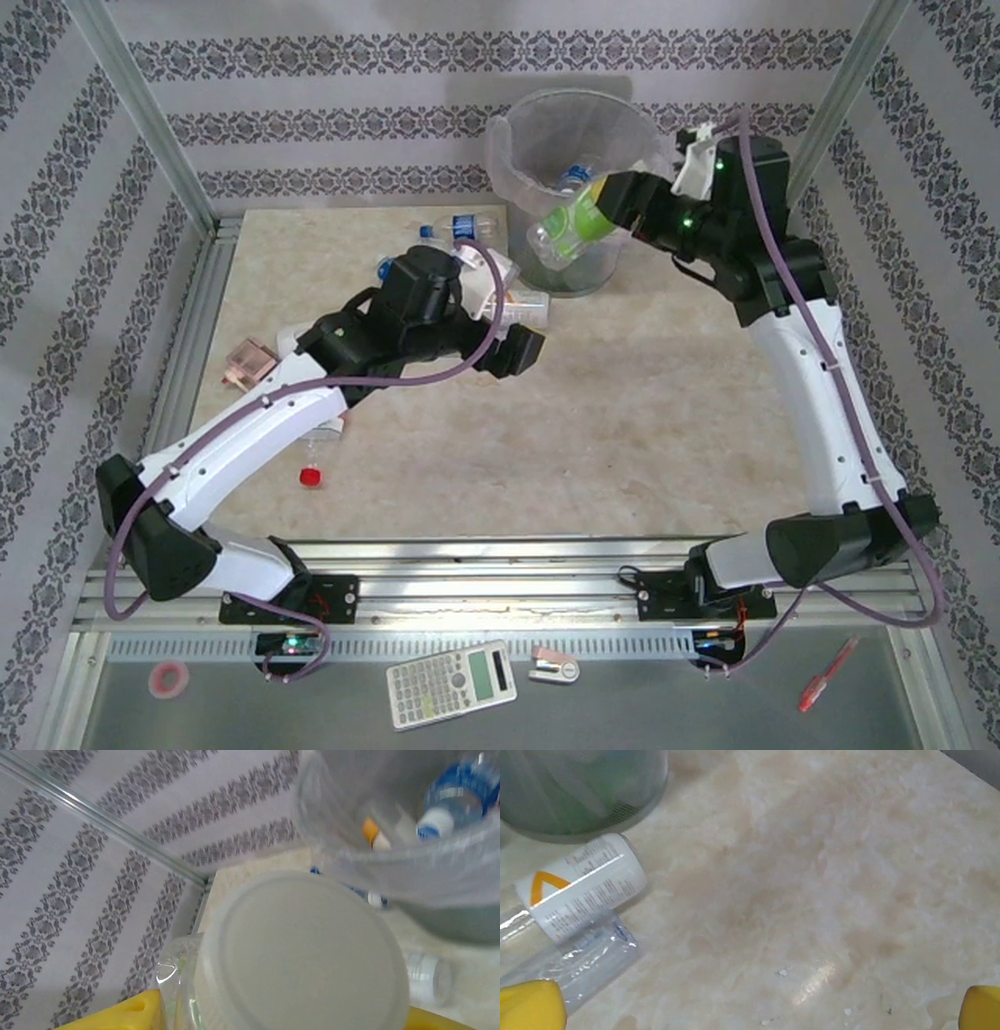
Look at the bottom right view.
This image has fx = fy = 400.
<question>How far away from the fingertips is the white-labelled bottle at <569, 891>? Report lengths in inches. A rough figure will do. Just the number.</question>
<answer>12</answer>
